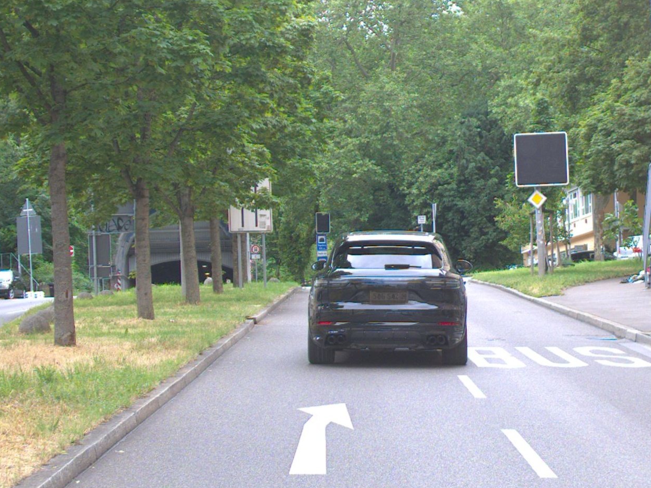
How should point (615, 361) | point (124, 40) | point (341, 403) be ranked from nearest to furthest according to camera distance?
point (341, 403) → point (124, 40) → point (615, 361)

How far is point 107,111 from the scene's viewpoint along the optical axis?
2146 cm

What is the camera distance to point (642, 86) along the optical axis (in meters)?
52.6

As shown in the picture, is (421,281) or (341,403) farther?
(421,281)

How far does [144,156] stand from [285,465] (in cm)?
1986

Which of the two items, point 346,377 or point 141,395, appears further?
point 346,377

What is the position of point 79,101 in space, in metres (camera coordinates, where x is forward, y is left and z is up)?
(22.44, 3.06, 1.76)

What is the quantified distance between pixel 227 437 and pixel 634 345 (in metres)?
14.5

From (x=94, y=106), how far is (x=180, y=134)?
32.6 feet

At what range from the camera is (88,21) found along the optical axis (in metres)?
20.3

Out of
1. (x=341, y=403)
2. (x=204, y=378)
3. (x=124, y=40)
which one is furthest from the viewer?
(x=124, y=40)

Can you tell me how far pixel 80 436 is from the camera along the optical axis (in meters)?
12.4

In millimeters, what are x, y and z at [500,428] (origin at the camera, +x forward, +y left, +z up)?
(14921, -1455, -1532)

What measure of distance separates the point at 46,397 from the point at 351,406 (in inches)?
115

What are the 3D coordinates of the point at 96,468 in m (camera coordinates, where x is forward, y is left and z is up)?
(11.66, 1.48, -1.45)

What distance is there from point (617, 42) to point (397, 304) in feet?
135

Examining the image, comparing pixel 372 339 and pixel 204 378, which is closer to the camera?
pixel 204 378

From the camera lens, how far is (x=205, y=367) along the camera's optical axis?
20825 millimetres

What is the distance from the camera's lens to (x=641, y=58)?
56.9m

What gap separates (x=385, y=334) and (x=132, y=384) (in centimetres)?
477

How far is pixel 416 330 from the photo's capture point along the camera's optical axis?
20.9 metres

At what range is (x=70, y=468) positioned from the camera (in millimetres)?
11108

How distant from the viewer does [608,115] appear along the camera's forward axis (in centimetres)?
5376
